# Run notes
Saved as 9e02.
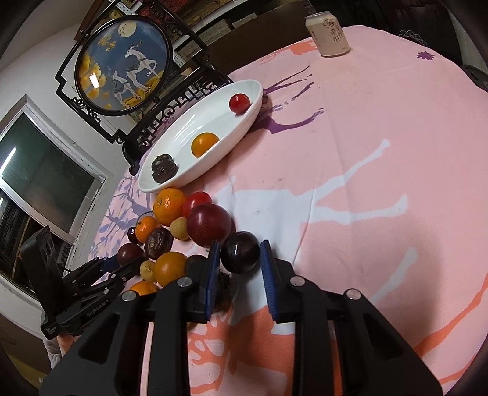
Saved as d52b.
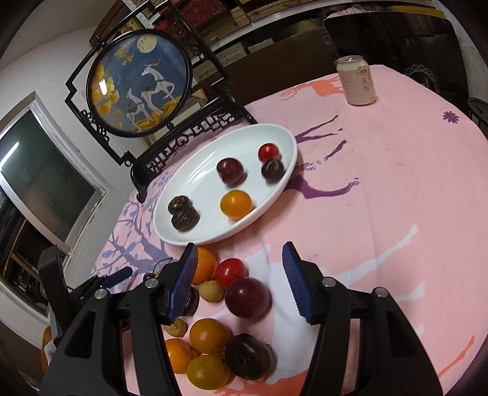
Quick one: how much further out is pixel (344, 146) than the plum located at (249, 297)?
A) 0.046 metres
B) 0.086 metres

B)

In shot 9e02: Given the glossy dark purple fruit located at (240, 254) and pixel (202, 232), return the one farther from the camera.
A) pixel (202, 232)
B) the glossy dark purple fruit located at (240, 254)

A)

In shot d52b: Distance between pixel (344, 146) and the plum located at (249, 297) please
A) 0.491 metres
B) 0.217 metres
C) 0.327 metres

B)

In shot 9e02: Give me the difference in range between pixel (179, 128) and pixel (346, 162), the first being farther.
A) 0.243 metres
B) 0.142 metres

A)

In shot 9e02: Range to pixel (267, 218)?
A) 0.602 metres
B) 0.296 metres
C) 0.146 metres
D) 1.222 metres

C)

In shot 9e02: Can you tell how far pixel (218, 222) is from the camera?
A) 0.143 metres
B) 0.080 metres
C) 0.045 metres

A)

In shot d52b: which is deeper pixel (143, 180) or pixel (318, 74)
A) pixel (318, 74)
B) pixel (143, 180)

A)

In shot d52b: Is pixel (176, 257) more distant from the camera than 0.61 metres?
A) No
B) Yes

A)

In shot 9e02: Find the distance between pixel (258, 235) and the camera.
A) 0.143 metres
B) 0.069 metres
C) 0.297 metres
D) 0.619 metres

A)

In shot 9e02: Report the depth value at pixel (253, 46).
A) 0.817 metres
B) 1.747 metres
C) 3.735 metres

A)

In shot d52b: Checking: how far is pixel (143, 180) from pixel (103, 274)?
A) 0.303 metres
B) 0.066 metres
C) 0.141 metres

A)

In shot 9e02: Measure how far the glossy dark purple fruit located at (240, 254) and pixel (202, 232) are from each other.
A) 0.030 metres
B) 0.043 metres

B)

